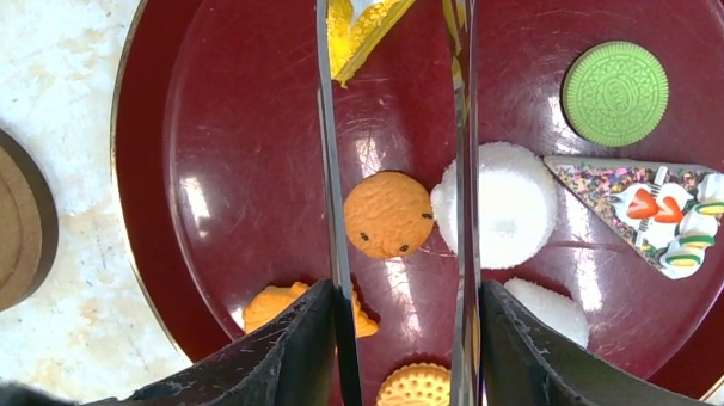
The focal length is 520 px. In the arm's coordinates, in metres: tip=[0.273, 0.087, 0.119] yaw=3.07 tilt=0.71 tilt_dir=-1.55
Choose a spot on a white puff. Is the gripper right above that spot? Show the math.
White puff: pixel (517, 203)
Going straight down, the gripper lands at: (428, 230)
Offset right in the picture: about 0.039 m
Offset up in the picture: about 0.017 m
Picture right, in the arm's axes = (cos(yaw), sin(yaw)) = (cos(3.07), sin(3.07)) = (-0.997, 0.072)
Picture up, in the arm's axes = (-sin(yaw), cos(yaw)) = (-0.072, -0.997)
Move = offset right * picture right + offset up * picture up = 0.039 * (-0.997, 0.072) + 0.017 * (-0.072, -0.997) = (-0.040, -0.014) m
Goal = tip + move = (0.273, 0.087) + (-0.040, -0.014) = (0.233, 0.073) m
Length of the move = sqrt((-0.040)^2 + (-0.014)^2) = 0.042 m
Lined up (within 0.02 m)? 0.042 >= 0.02, so no
